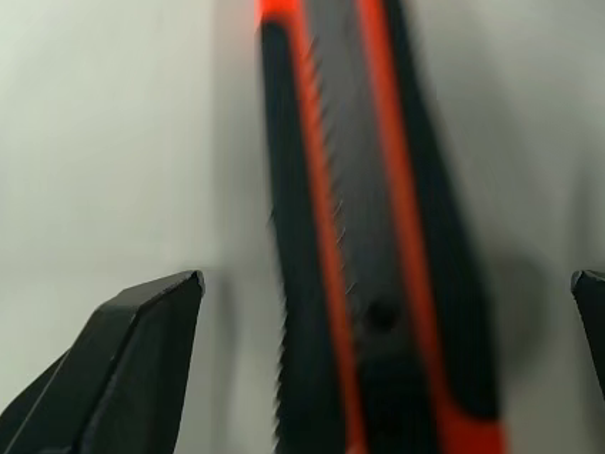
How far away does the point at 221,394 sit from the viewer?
10.1 cm

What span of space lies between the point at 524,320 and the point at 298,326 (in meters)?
0.04

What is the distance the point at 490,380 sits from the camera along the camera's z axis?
0.09 metres

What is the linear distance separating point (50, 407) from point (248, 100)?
7.1cm

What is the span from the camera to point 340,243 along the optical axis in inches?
3.83

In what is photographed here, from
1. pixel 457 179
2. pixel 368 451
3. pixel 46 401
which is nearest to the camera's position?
pixel 46 401

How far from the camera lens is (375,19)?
0.11 m

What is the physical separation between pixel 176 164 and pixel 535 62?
7.5 cm

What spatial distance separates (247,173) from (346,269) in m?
0.03

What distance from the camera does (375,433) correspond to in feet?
0.28

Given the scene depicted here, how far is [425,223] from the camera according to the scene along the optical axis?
0.314 ft

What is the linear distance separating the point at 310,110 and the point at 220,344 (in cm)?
4.6

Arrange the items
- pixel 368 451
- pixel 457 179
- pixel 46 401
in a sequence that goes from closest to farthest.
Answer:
pixel 46 401
pixel 368 451
pixel 457 179

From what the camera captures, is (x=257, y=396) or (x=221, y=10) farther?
(x=221, y=10)

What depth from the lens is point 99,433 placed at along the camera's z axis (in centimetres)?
6.3

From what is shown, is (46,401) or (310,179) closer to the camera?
(46,401)

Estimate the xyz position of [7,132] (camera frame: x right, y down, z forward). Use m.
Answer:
(-0.060, -0.019, 0.120)

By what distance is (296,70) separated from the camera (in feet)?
0.36

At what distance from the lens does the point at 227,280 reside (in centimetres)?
10.5

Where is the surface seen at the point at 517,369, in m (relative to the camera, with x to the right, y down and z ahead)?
(0.039, 0.026, 0.098)

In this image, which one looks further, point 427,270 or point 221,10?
point 221,10

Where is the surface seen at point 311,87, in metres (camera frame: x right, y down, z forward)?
(0.002, -0.026, 0.108)

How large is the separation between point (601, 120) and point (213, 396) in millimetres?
91
